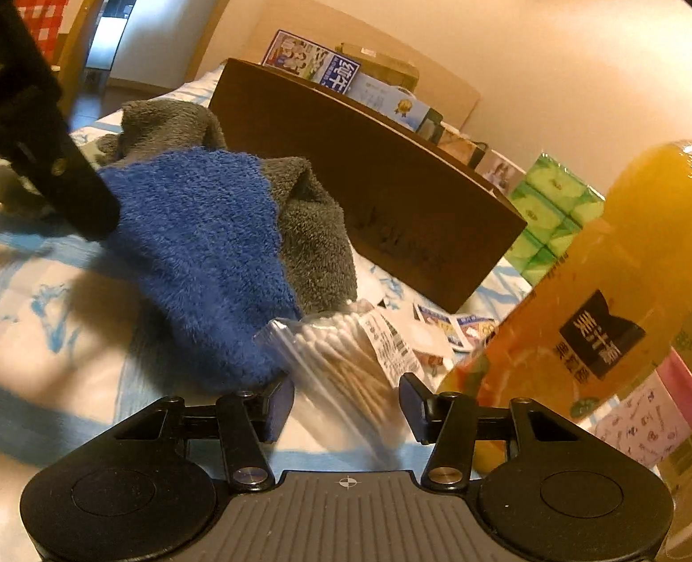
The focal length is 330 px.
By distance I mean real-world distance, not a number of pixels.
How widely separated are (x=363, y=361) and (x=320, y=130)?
0.22 meters

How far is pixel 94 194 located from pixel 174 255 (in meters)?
0.04

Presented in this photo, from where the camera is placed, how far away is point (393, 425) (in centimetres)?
15.3

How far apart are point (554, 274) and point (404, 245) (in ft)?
0.53

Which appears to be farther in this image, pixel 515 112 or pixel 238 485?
pixel 515 112

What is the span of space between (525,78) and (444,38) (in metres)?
0.51

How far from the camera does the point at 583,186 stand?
20.76 inches

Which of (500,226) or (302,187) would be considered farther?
(500,226)

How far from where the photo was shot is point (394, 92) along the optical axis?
2.868ft

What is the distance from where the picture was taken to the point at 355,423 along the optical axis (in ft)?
0.48

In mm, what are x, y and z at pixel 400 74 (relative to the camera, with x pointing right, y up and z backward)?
(264, 1022, -1396)

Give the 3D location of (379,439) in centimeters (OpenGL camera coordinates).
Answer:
(1.6, -7.6, -14.8)

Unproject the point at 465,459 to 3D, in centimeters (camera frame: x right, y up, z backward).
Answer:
(2.8, -4.1, -6.5)

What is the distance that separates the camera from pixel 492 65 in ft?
5.22

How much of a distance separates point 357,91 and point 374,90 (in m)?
0.06

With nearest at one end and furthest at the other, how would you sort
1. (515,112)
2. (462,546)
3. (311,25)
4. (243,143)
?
(462,546) < (243,143) < (311,25) < (515,112)

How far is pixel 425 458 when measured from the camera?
16.1 cm

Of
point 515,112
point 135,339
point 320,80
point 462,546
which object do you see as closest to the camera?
point 462,546

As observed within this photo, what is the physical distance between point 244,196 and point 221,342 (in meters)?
0.07

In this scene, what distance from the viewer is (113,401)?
10.6 cm

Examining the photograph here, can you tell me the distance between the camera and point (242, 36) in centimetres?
132.4

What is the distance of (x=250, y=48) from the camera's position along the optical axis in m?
1.34

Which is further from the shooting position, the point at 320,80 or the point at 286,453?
the point at 320,80
